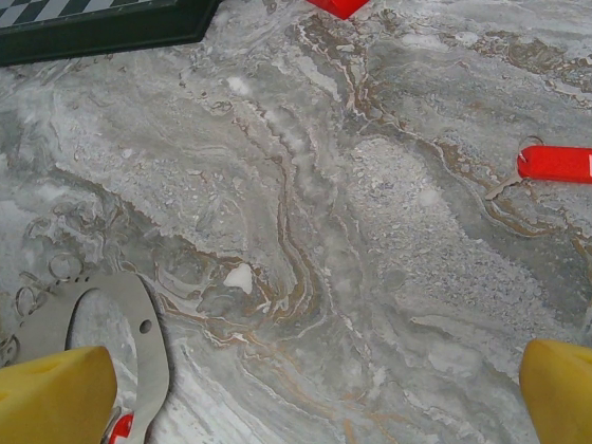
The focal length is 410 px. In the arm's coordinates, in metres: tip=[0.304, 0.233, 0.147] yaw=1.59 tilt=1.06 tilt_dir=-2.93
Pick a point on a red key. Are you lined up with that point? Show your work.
Red key: at (538, 162)
Spot straight below the gripper: (405, 422)
Error right in the image: about 0.092 m
Error up in the image: about 0.123 m
Image right, in the arm's axes = (cos(yaw), sin(yaw)) = (cos(1.59), sin(1.59)) = (-0.019, 1.000)
Image up, in the arm's axes = (-sin(yaw), cos(yaw)) = (-1.000, -0.019)
Move = error right * image right + error up * image up = 0.092 * (-0.019, 1.000) + 0.123 * (-1.000, -0.019) = (-0.125, 0.090) m
Target = tip + move = (0.304, 0.233) + (-0.125, 0.090) = (0.179, 0.323) m
Length of the move = sqrt((-0.125)^2 + 0.090^2) = 0.154 m
Lined up (within 0.02 m)? 0.154 >= 0.02, so no
